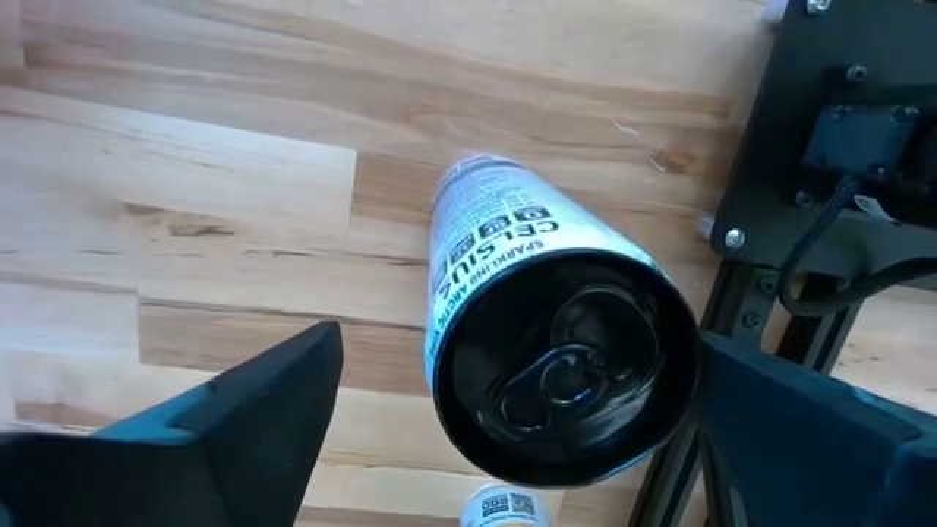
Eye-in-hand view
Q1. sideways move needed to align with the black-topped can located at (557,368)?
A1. right: 0.005 metres

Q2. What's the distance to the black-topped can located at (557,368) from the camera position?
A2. 0.095 metres

